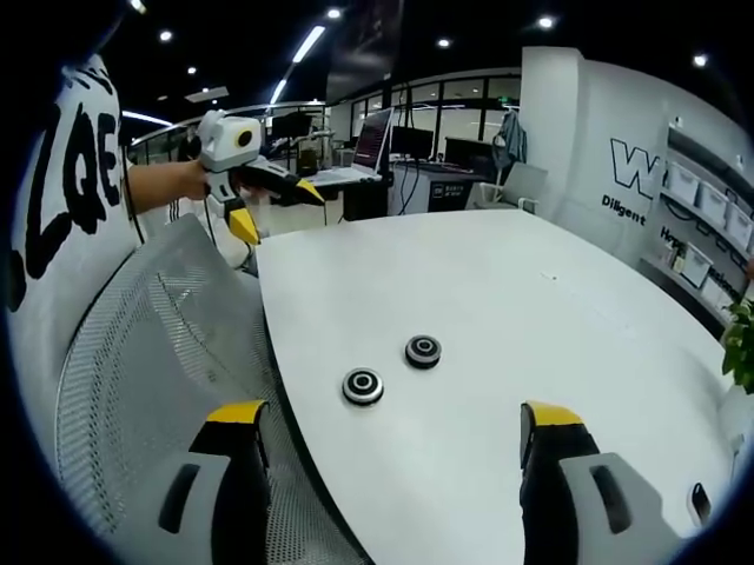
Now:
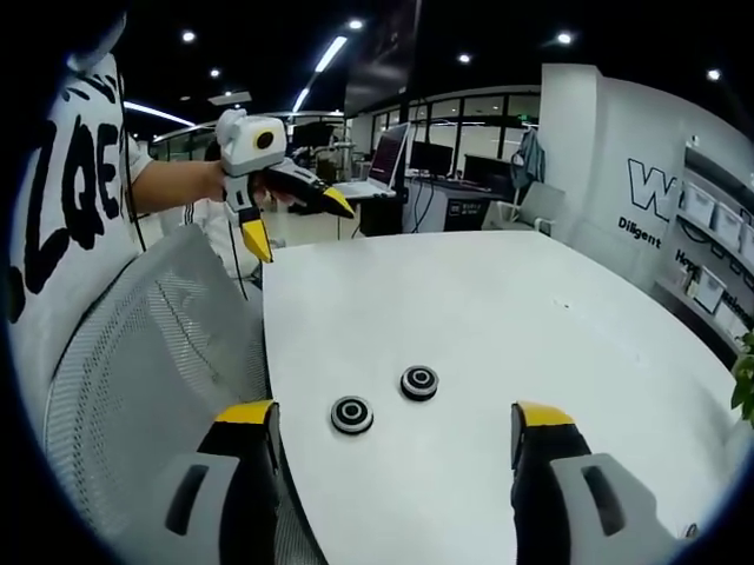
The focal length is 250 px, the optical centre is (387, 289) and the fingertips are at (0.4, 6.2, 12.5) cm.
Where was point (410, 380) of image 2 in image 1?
[414, 349]
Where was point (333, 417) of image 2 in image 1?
[345, 389]
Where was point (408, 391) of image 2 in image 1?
[413, 359]
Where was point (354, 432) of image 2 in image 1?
[366, 402]
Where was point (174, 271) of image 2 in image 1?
[174, 262]
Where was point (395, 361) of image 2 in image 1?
[397, 334]
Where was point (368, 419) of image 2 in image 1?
[378, 389]
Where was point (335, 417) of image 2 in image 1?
[346, 389]
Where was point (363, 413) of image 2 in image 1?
[373, 383]
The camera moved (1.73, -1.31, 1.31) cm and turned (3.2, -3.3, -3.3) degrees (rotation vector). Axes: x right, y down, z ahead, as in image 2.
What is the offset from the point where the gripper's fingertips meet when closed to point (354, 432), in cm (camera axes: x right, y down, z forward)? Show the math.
Match in image 1: (366, 402)
Lens distortion: too large to triangulate
Depth by eye ~ 21.4 cm
Right of the camera ~ -3.2 cm
Down from the camera ~ 14.0 cm
Offset = (right, down, depth) - fingertips = (-3.2, 14.0, 21.4) - (0.4, 6.2, 12.5) = (-3.6, 7.8, 8.9) cm
Between the fingers? no
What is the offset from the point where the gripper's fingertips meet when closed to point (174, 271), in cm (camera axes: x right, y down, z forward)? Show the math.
Match in image 1: (174, 262)
Lens distortion: too large to triangulate
Depth by eye ~ 20.5 cm
Right of the camera ~ -24.0 cm
Down from the camera ~ -2.0 cm
Offset = (right, down, depth) - fingertips = (-24.0, -2.0, 20.5) - (0.4, 6.2, 12.5) = (-24.4, -8.2, 8.0) cm
Between the fingers? no
